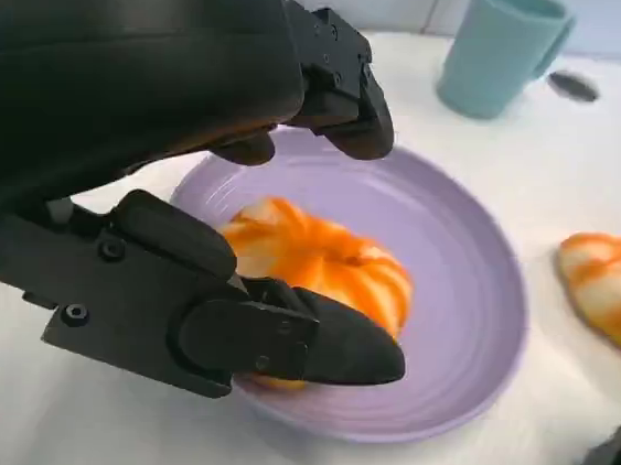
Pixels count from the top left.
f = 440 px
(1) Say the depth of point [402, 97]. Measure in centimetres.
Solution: 39.6
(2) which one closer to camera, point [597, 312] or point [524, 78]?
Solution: point [597, 312]
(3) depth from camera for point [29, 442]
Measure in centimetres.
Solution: 17.6
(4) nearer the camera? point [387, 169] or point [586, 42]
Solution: point [387, 169]
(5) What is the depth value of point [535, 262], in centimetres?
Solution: 30.0
